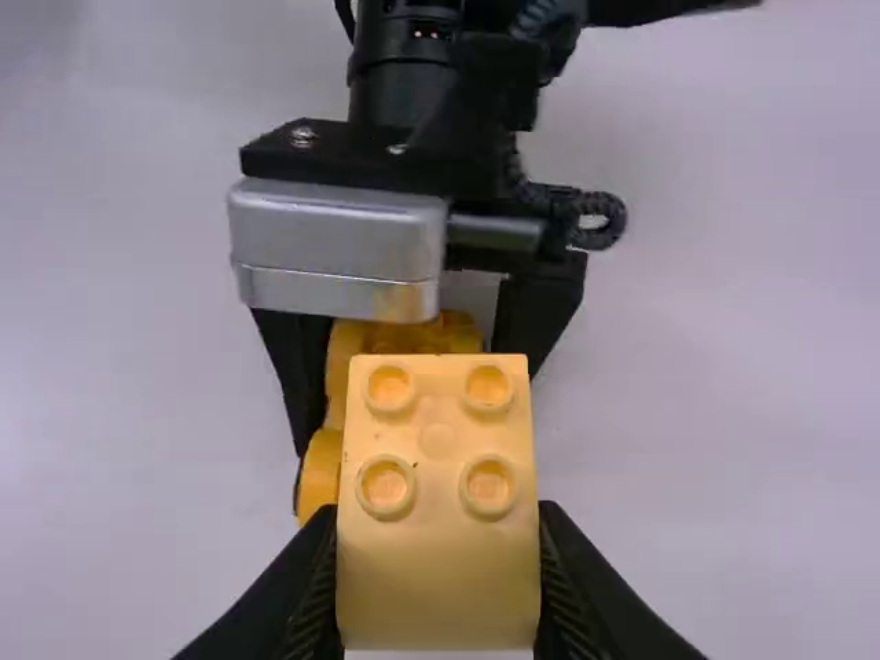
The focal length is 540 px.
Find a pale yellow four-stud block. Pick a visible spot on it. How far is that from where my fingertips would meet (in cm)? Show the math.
Where the fingertips would meet: at (445, 534), depth: about 9.5 cm
Pale yellow four-stud block: at (436, 549), depth: about 8.4 cm
Ahead = object depth - fingertip depth = 8.4 - 9.5 = -1.1 cm
Right of the fingertips: about -0.1 cm
Down from the fingertips: about -0.2 cm
Straight-line distance = sqrt(ahead^2 + right^2 + down^2) = sqrt((-1.1)^2 + (-0.1)^2 + (-0.2)^2) = 1.1 cm
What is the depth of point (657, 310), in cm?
24.4
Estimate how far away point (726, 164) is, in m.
0.283
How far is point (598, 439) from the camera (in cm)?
21.8
